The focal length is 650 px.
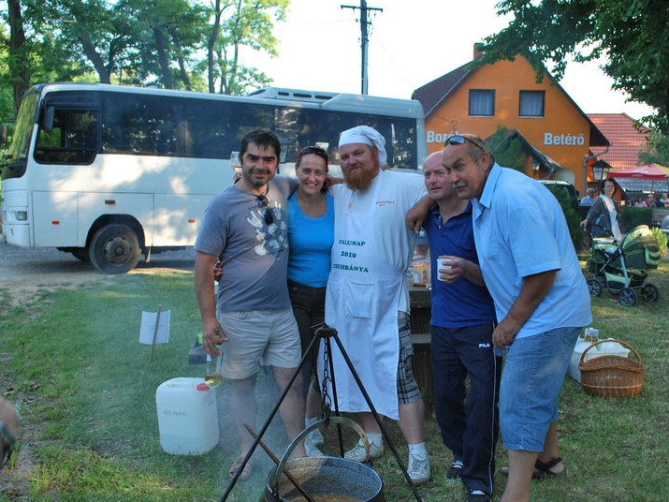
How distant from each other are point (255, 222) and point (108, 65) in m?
16.8

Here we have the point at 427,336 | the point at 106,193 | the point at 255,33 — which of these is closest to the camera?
the point at 427,336

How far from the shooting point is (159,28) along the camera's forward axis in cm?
1970

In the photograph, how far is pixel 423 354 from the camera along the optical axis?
4354 millimetres

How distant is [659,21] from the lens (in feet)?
31.4

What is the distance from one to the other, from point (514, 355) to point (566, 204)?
10.9 meters

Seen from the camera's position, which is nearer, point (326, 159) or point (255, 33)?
point (326, 159)

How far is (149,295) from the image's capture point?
908 cm

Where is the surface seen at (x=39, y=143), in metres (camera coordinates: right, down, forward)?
(-4.75, -1.72, 10.88)

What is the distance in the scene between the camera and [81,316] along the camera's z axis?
24.8 feet

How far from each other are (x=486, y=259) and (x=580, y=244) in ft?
41.3

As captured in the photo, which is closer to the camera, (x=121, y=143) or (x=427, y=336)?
(x=427, y=336)

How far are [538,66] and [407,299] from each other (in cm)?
1315

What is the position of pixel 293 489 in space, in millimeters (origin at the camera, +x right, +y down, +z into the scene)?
(-165, 965, 2618)

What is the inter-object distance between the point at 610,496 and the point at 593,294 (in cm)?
681

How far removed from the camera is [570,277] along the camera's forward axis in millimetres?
2819

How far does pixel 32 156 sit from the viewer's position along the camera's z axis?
10807 millimetres

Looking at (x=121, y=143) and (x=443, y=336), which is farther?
(x=121, y=143)

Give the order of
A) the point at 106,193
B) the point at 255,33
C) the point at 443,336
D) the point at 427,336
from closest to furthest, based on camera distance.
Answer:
1. the point at 443,336
2. the point at 427,336
3. the point at 106,193
4. the point at 255,33

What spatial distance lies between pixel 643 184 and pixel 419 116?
3826 centimetres

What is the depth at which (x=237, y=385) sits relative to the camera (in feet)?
11.4

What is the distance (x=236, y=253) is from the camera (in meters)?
3.35

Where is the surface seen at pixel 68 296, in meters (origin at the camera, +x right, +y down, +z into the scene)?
(-3.50, 0.61, 8.80)
